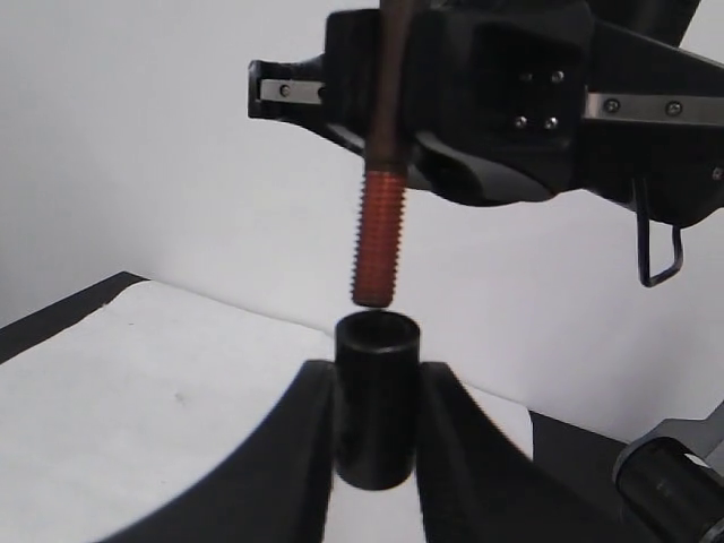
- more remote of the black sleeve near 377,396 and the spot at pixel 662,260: the spot at pixel 662,260
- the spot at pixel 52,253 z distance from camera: 31.2 in
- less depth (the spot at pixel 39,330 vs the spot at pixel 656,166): the spot at pixel 656,166
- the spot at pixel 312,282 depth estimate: 27.7 in
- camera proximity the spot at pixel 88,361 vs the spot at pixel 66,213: the spot at pixel 88,361
